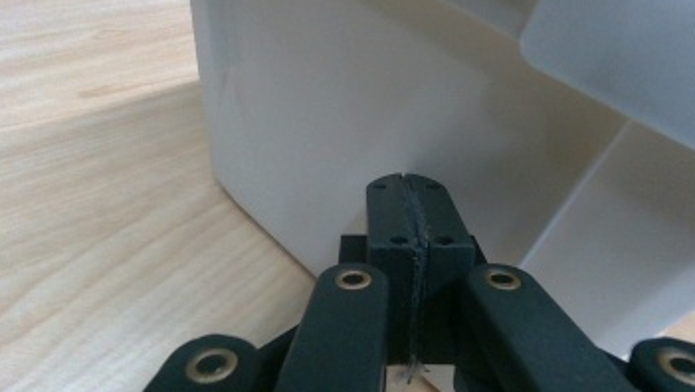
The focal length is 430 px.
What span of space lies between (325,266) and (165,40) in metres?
0.203

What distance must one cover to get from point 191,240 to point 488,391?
13.5 cm

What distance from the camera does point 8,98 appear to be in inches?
8.56

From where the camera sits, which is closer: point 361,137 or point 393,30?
point 393,30

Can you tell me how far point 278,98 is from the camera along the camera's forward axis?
5.30 inches

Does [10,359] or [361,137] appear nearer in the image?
[361,137]

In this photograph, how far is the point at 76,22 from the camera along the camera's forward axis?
0.277m

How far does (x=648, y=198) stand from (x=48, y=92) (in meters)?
0.262

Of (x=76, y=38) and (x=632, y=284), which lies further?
(x=76, y=38)

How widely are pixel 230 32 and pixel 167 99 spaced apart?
117mm

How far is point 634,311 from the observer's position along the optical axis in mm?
81

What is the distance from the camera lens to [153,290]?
156 millimetres

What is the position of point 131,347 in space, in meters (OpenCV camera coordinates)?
(-0.070, 0.049, 0.141)

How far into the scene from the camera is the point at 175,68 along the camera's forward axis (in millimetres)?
259

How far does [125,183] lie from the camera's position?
0.624 feet

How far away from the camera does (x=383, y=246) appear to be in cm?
7.8

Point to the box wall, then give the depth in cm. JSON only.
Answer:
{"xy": [339, 109], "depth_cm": 11.3}

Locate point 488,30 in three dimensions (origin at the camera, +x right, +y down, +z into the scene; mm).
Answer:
(25, -29, 75)
